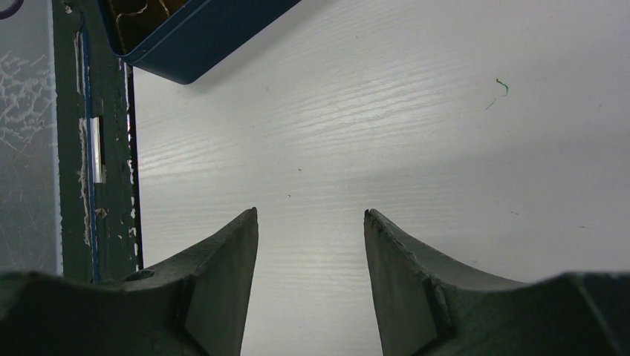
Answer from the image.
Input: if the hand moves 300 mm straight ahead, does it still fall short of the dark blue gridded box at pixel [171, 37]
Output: no
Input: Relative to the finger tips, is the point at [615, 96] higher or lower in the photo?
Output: higher
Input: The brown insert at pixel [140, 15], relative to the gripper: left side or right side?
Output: left
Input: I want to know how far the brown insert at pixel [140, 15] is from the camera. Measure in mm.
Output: about 252 mm
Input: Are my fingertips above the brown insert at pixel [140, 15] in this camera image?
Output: no
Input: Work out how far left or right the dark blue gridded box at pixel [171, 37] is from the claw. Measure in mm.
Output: 97 mm left
